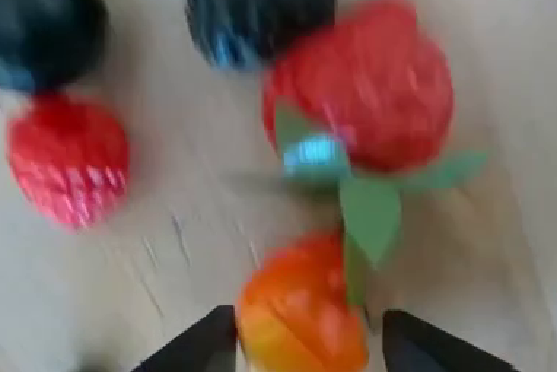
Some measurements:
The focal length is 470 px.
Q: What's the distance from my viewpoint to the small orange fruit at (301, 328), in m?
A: 0.090
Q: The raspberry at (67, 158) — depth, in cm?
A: 8.7
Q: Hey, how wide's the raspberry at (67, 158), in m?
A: 0.022
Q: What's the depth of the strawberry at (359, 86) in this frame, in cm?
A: 7.2
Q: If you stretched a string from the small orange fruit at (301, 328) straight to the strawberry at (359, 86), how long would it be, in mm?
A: 45
